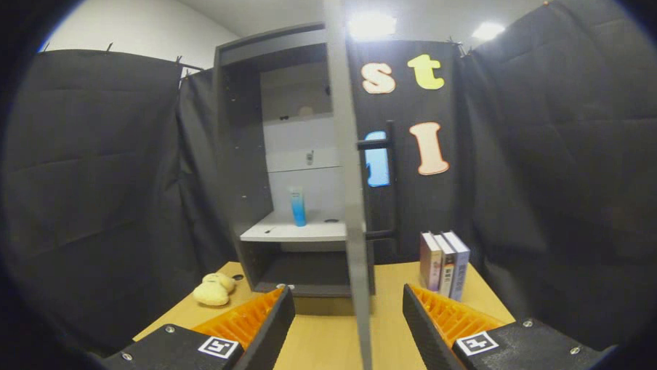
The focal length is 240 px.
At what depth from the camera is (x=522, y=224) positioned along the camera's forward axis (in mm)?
753

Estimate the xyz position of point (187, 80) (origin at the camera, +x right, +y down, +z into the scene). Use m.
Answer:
(-0.944, -0.776, 1.213)

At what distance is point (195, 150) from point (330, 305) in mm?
1116

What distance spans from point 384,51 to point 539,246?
1.365 m

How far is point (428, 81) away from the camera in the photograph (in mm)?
1094

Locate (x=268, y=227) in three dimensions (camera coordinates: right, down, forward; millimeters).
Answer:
(-182, 144, 694)

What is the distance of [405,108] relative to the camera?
1136 mm

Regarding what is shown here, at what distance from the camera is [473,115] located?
102.6cm

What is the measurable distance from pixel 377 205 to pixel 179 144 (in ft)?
3.910

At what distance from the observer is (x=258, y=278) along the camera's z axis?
66.7 centimetres

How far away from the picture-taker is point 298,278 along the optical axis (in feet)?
2.241

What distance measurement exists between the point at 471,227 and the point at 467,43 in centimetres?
127.8

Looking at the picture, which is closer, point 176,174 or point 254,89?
point 254,89

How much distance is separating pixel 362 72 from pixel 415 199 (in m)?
0.842

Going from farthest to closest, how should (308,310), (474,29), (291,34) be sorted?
(474,29), (308,310), (291,34)

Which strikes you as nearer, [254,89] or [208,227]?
[254,89]

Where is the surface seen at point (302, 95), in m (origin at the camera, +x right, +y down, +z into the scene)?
(-0.099, -0.368, 0.800)

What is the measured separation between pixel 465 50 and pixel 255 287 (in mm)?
1701

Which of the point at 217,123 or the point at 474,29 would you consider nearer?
the point at 217,123

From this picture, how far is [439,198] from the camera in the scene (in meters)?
1.106

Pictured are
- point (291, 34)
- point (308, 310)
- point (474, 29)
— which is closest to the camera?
point (291, 34)

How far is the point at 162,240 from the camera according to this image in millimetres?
984

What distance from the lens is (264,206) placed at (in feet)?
2.633
